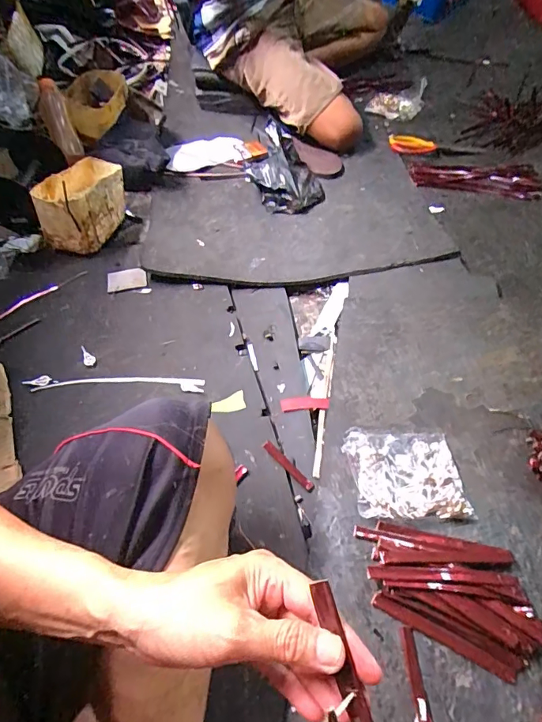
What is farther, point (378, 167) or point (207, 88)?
point (207, 88)

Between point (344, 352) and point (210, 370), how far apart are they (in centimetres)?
21.4

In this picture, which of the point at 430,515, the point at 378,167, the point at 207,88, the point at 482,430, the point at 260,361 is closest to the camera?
the point at 430,515

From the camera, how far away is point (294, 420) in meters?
0.646

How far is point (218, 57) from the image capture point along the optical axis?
1.149m

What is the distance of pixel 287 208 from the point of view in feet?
3.249

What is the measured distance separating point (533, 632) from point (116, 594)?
0.427 m

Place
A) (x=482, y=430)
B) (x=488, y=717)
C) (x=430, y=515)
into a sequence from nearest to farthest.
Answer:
(x=488, y=717) → (x=430, y=515) → (x=482, y=430)

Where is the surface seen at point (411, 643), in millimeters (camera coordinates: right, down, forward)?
(146, 296, 470)

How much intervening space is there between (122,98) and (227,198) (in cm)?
37.0

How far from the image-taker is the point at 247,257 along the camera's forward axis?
0.881m

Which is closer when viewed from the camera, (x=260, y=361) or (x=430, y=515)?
(x=430, y=515)

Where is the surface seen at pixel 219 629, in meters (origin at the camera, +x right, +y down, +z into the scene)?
(-0.029, 0.151, 0.249)

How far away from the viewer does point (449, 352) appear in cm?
70.1

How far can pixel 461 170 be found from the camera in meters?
1.044

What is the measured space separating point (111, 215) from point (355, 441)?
63.4 cm

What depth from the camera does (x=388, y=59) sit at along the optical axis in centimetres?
142.1

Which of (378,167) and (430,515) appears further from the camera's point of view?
(378,167)

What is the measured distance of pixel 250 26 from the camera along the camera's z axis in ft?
3.586

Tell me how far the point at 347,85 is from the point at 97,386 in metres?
1.250

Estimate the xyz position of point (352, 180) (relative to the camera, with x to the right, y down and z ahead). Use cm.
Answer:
(19.4, -43.0, 105.5)

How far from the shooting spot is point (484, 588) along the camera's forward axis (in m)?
0.472

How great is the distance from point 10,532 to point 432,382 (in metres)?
0.564
